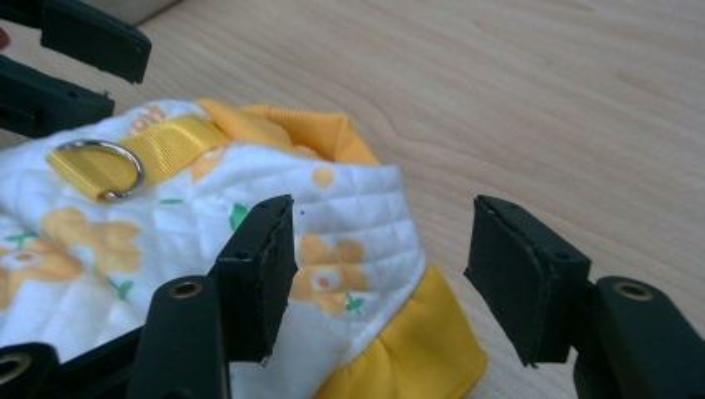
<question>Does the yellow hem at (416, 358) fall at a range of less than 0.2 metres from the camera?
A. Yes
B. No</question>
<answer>A. Yes</answer>
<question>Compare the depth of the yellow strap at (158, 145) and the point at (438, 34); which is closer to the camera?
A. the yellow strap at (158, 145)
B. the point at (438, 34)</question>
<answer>A. the yellow strap at (158, 145)</answer>
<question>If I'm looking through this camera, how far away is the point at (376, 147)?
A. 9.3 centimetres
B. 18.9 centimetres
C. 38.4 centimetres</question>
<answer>B. 18.9 centimetres</answer>
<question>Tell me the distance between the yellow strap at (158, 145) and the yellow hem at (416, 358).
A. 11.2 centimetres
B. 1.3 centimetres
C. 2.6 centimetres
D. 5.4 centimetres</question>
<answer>A. 11.2 centimetres</answer>
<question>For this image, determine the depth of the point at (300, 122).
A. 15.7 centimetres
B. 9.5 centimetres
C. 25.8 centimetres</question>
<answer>A. 15.7 centimetres</answer>
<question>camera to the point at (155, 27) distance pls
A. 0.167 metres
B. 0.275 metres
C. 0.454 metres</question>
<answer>B. 0.275 metres</answer>
